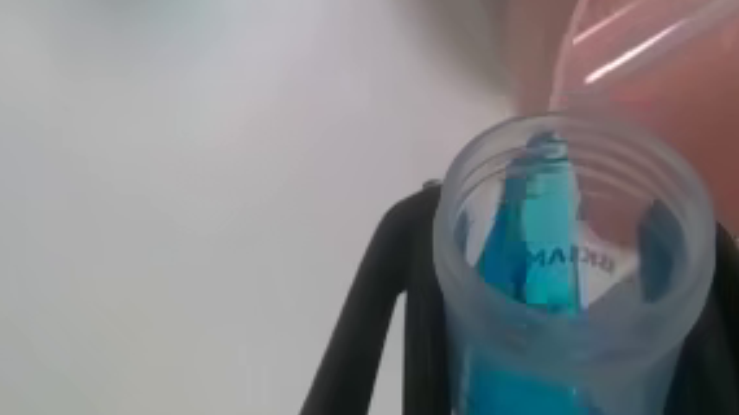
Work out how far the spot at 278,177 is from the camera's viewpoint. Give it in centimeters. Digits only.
28.3
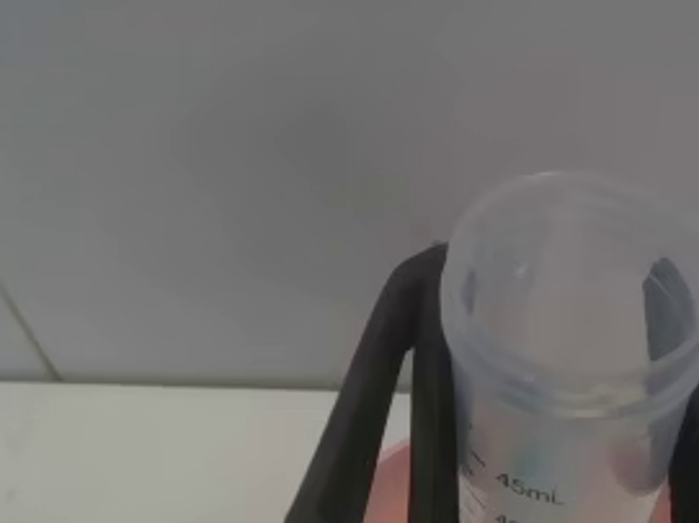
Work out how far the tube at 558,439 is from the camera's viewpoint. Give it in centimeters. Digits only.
9.4
